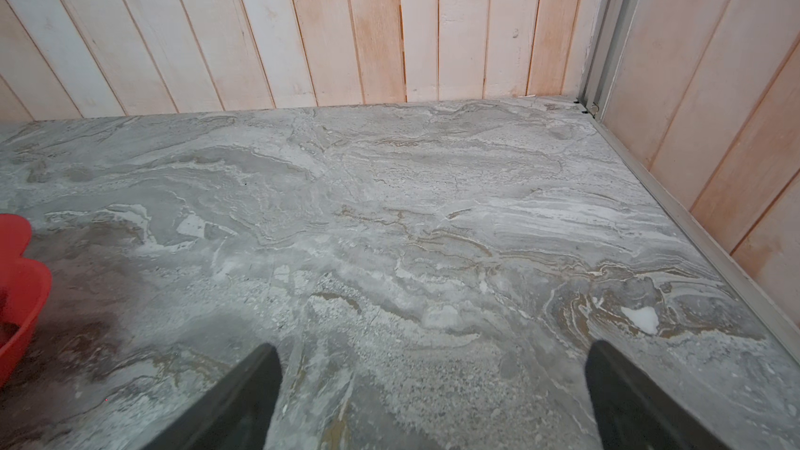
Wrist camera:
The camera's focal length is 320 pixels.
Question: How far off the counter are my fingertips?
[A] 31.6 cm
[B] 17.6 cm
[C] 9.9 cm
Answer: C

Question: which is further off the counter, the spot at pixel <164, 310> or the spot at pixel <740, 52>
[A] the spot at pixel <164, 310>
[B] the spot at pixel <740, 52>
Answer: B

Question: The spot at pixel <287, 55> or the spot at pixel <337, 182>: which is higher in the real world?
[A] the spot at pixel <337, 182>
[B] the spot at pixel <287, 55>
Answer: B

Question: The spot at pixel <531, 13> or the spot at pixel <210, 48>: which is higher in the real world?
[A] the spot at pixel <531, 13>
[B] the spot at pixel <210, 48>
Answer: A

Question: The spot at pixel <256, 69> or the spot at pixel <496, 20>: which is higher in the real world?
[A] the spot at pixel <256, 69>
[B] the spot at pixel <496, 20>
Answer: B

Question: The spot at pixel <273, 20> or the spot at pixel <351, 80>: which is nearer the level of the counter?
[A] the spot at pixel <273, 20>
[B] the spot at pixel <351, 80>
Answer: B

